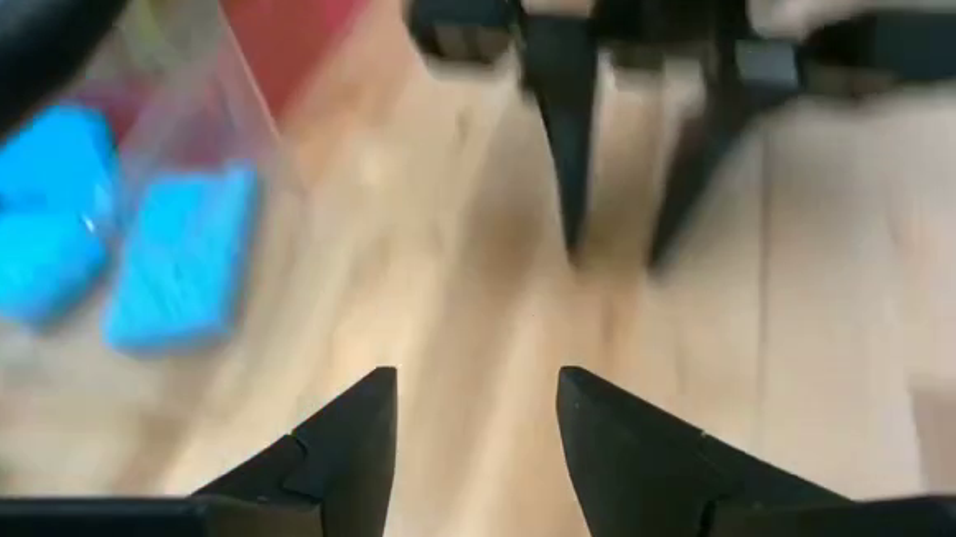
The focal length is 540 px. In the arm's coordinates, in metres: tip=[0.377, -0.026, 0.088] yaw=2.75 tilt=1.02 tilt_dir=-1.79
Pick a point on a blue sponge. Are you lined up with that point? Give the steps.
Blue sponge: pixel (170, 313)
Where the gripper would land if lowered straight down: (538, 516)
Offset right in the image: about -0.165 m
Offset up in the image: about 0.102 m
Image right, in the arm's axes = (cos(yaw), sin(yaw)) = (cos(2.75), sin(2.75)) = (-0.924, 0.382)
Image up, in the arm's axes = (-sin(yaw), cos(yaw)) = (-0.382, -0.924)
Move = offset right * image right + offset up * image up = -0.165 * (-0.924, 0.382) + 0.102 * (-0.382, -0.924) = (0.113, -0.157) m
Goal = tip + move = (0.377, -0.026) + (0.113, -0.157) = (0.490, -0.183) m
Distance to move = sqrt(0.113^2 + (-0.157)^2) = 0.193 m
Lined up (within 0.02 m)? 0.193 >= 0.02, so no
